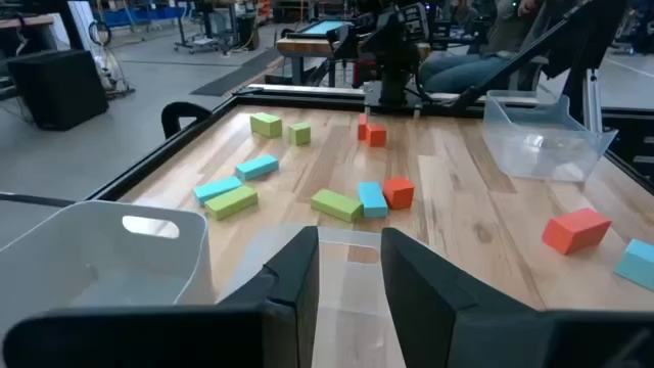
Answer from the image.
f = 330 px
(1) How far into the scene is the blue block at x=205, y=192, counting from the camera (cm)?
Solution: 43.7
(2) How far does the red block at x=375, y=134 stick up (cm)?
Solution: 3.0
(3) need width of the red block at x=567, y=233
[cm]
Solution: 3.9
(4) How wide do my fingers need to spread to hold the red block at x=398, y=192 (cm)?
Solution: 3.8
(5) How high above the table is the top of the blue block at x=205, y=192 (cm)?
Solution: 1.6
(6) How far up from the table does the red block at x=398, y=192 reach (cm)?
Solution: 3.0
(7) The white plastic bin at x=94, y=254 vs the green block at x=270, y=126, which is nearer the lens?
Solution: white plastic bin
